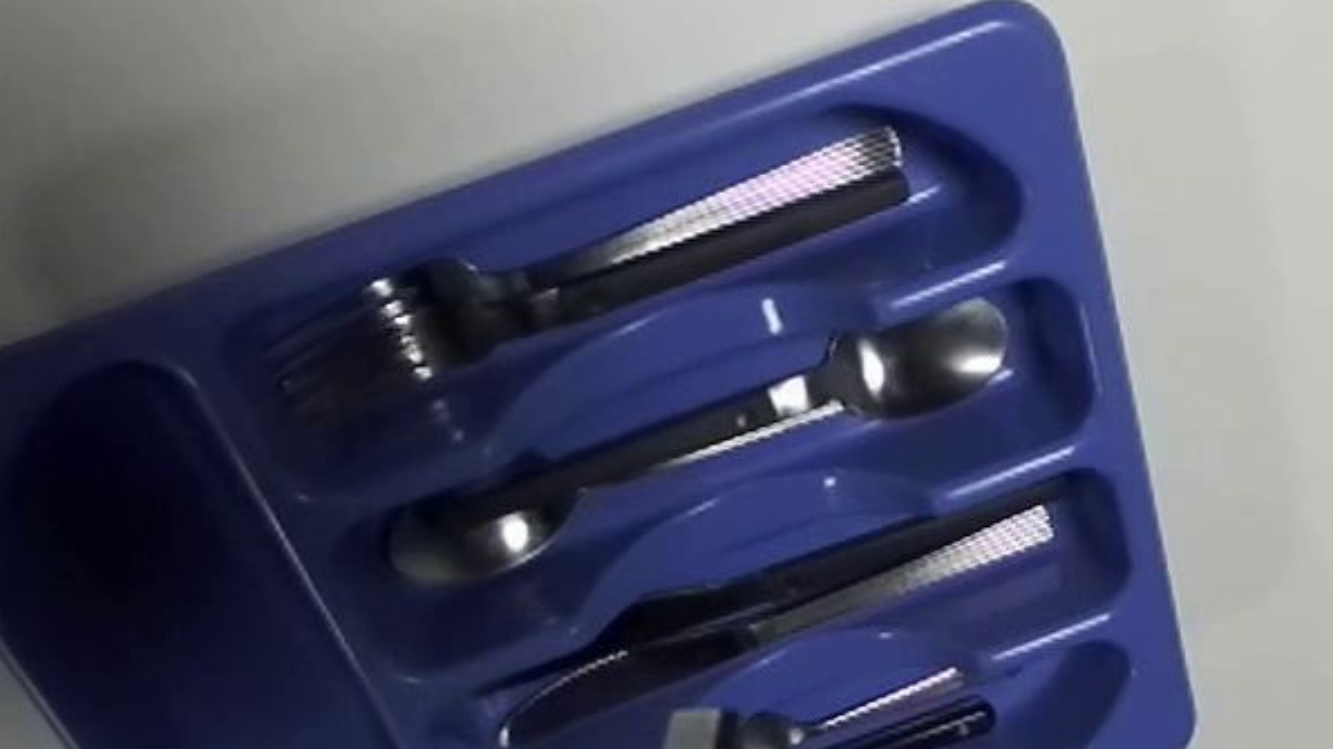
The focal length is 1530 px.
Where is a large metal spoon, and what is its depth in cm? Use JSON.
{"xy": [895, 372], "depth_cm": 49.7}
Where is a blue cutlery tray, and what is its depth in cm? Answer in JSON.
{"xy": [280, 685], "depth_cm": 50.8}
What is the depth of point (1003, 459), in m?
0.483
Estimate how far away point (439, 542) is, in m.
0.483
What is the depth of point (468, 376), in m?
0.467
